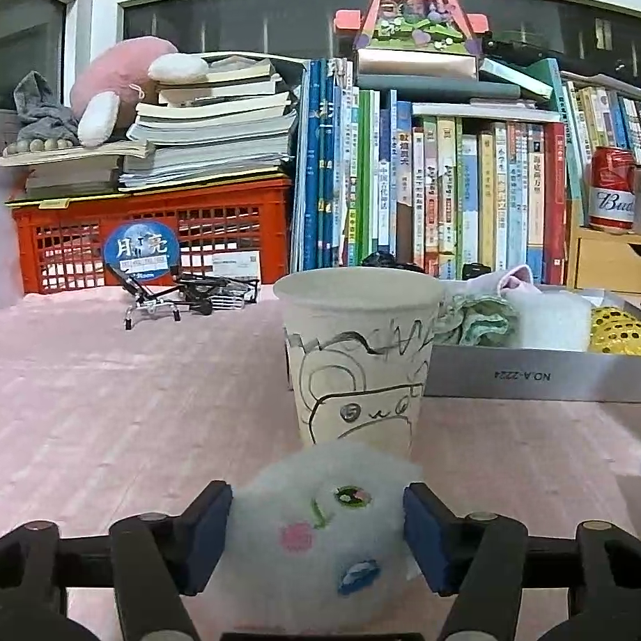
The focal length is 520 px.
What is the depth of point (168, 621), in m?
0.06
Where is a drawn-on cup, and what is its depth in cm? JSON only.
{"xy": [357, 354], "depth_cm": 20.6}
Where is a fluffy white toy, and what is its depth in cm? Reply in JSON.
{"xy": [319, 542], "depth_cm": 12.4}
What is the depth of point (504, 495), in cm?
22.2
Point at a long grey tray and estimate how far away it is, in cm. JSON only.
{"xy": [542, 378], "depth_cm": 30.5}
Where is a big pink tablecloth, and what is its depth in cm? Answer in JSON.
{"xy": [82, 382], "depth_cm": 35.3}
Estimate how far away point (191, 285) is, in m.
0.56
